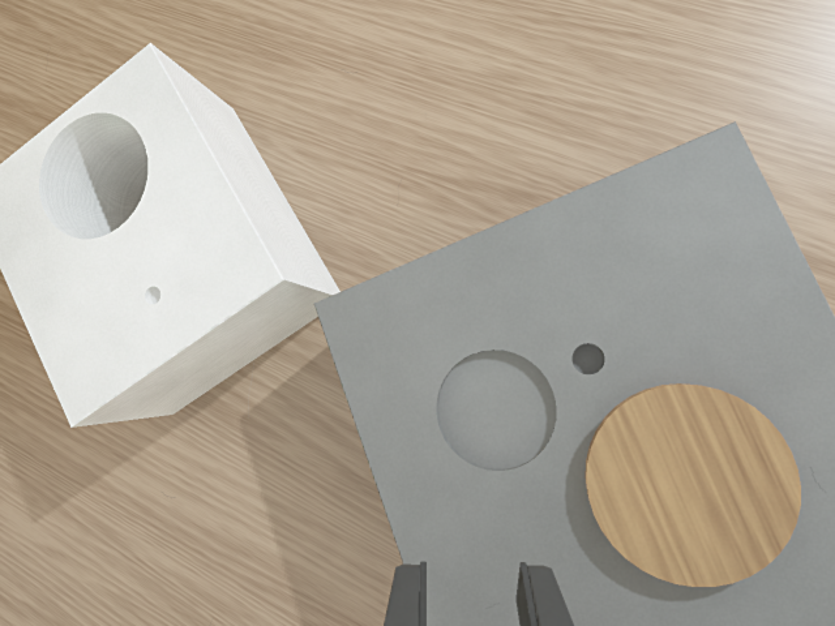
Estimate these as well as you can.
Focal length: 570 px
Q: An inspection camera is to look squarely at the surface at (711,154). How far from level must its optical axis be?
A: 90°
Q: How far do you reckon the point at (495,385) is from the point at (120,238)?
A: 135 millimetres
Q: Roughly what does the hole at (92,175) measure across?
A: 45 millimetres
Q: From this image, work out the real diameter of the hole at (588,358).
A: 9 millimetres
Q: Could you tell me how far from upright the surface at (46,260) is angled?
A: 90°
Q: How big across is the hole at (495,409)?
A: 34 millimetres
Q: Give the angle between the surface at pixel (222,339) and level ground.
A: 90°
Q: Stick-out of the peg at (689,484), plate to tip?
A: 6 millimetres
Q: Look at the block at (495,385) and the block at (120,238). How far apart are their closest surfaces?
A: 11 millimetres
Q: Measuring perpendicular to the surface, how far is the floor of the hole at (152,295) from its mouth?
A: 3 millimetres
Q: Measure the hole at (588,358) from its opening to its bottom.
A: 6 millimetres
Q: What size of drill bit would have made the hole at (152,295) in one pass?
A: 6 millimetres
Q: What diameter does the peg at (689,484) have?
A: 50 millimetres
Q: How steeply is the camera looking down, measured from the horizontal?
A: 76°
